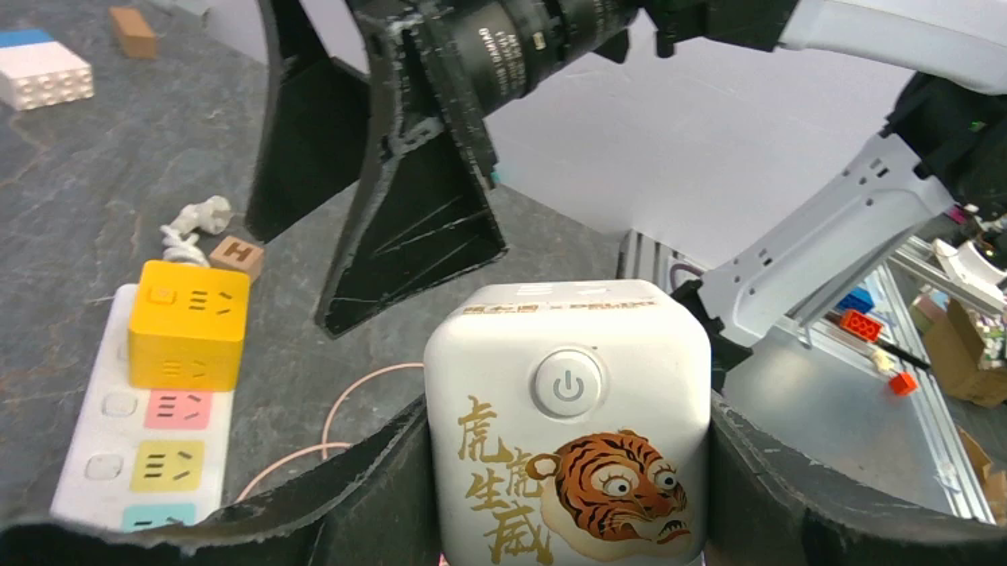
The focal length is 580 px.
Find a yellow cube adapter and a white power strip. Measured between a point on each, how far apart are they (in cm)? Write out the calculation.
Yellow cube adapter: at (191, 302), depth ≈ 35.9 cm
White power strip: at (144, 468), depth ≈ 34.2 cm
Gap in the image plane ≈ 10.1 cm
Depth gap = 35.9 - 34.2 = 1.7 cm
Straight-line distance = sqrt(gap in the image plane^2 + depth gap^2) = sqrt(10.1^2 + 1.7^2) = 10.2 cm
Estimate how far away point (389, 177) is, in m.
0.201
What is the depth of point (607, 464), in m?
0.113
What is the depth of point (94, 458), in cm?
33.4
